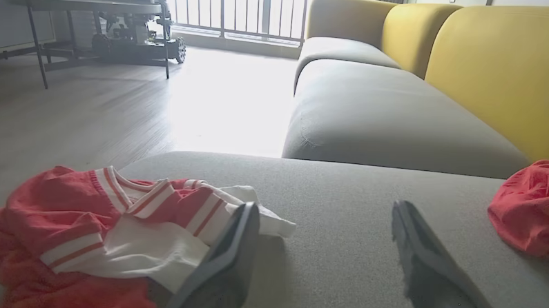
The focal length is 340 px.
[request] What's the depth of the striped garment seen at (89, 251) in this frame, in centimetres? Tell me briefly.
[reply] Depth: 25.0 centimetres.
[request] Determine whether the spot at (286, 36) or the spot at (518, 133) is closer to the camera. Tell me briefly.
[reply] the spot at (518, 133)
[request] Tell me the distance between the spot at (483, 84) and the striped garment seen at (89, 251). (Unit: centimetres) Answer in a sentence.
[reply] That's roughly 107.3 centimetres.
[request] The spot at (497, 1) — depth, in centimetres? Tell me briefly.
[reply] Roughly 147.6 centimetres from the viewpoint.
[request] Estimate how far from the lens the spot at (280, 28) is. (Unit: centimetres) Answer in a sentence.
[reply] It's about 347.4 centimetres away.
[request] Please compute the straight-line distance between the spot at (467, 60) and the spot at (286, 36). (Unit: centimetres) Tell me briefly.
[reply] Best guess: 262.4 centimetres.
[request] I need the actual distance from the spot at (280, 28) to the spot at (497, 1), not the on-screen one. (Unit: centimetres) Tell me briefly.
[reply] Approximately 229.6 centimetres.
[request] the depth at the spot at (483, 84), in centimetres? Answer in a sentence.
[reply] That's 95.3 centimetres.
